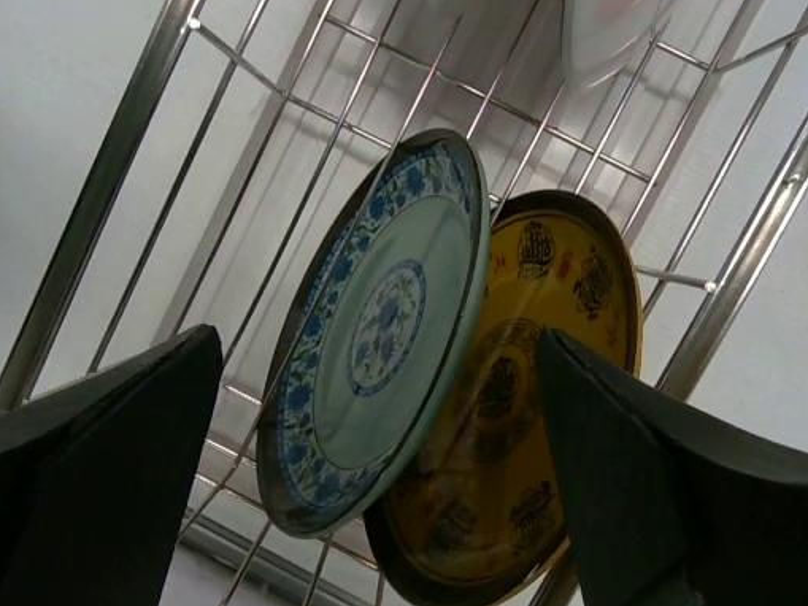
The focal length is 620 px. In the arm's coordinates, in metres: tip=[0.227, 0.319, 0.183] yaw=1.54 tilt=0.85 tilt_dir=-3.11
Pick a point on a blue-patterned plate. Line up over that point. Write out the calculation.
Blue-patterned plate: pixel (365, 379)
Where the gripper would land: (401, 313)
Error right in the picture ~ -0.014 m
Error up in the picture ~ -0.025 m
Picture right, in the arm's axes = (cos(yaw), sin(yaw)) = (cos(1.54), sin(1.54)) = (0.031, 1.000)
Picture up, in the arm's axes = (-sin(yaw), cos(yaw)) = (-1.000, 0.031)
Move = error right * picture right + error up * picture up = -0.014 * (0.031, 1.000) + (-0.025) * (-1.000, 0.031) = (0.025, -0.015) m
Target = tip + move = (0.227, 0.319) + (0.025, -0.015) = (0.252, 0.304) m
Length of the move = sqrt(0.025**2 + (-0.015)**2) = 0.029 m
Lined up before the move (within 0.02 m)? 0.029 >= 0.02, so no
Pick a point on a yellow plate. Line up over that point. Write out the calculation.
Yellow plate: pixel (464, 530)
Where the gripper would land: (401, 313)
Error right in the picture ~ 0.023 m
Error up in the picture ~ -0.074 m
Picture right, in the arm's axes = (cos(yaw), sin(yaw)) = (cos(1.54), sin(1.54)) = (0.031, 1.000)
Picture up, in the arm's axes = (-sin(yaw), cos(yaw)) = (-1.000, 0.031)
Move = error right * picture right + error up * picture up = 0.023 * (0.031, 1.000) + (-0.074) * (-1.000, 0.031) = (0.075, 0.021) m
Target = tip + move = (0.227, 0.319) + (0.075, 0.021) = (0.302, 0.340) m
Length of the move = sqrt(0.075**2 + 0.021**2) = 0.078 m
Lined up before the move (within 0.02 m)? 0.078 >= 0.02, so no
